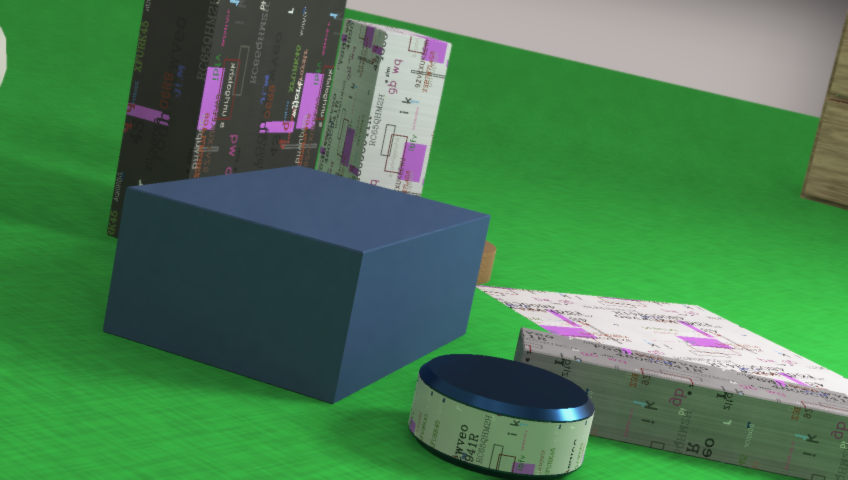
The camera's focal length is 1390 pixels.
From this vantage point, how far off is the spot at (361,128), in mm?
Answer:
1103 mm.
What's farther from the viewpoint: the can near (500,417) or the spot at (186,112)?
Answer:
The spot at (186,112).
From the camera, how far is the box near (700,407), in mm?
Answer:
711 mm.
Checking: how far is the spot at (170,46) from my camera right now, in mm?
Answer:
907 mm.
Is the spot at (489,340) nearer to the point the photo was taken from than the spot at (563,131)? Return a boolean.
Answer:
True
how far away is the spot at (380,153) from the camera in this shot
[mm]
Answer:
1101 mm.
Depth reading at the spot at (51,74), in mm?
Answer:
1766 mm.
